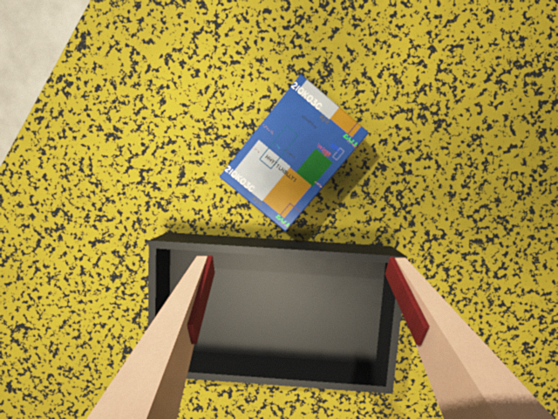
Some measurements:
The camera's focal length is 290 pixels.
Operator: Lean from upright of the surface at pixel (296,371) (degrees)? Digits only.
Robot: 0
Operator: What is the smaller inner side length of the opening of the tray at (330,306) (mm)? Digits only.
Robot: 96
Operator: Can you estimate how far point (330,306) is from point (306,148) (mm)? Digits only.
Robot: 131
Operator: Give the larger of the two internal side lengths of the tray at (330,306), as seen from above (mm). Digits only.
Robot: 178
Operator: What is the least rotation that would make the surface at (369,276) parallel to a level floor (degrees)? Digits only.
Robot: 0
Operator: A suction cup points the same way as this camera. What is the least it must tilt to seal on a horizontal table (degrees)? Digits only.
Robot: 6
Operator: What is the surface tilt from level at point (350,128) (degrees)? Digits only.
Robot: 0
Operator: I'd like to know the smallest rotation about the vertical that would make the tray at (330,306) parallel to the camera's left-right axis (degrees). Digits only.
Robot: 3
